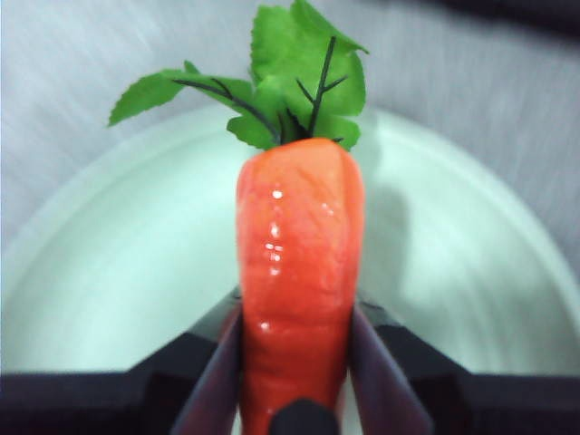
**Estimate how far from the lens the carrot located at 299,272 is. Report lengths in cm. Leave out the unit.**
10.4

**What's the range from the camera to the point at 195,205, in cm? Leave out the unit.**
18.3

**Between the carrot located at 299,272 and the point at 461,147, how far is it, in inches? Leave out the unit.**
4.2

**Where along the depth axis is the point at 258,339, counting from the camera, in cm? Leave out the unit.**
10.6

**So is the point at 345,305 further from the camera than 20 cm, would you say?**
No.

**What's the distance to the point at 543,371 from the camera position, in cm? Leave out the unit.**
12.8

